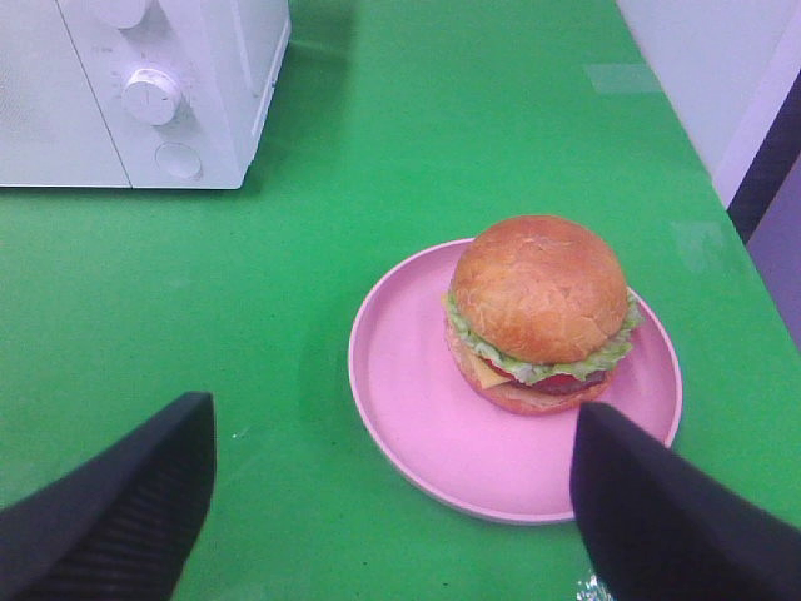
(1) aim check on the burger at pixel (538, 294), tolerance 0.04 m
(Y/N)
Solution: N
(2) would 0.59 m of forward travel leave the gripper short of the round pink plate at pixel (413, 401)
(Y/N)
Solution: N
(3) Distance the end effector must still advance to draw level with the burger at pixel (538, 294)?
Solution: approx. 0.23 m
